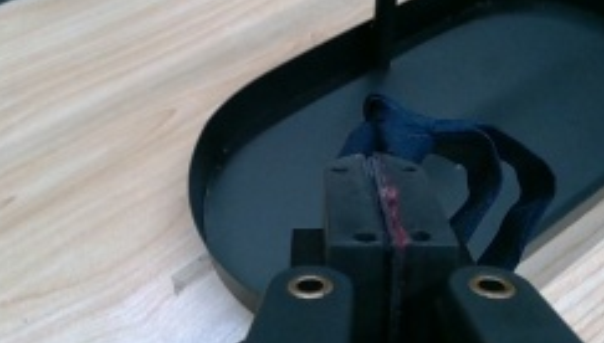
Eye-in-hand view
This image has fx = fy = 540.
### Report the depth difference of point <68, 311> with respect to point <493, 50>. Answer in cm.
-8.2cm

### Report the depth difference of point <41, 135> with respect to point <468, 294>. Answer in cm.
24.4cm

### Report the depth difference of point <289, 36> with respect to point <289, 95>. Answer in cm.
4.8cm

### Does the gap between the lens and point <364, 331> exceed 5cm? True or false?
true

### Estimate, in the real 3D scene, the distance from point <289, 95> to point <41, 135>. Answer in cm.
14.5cm

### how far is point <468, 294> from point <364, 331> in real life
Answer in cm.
2.1cm

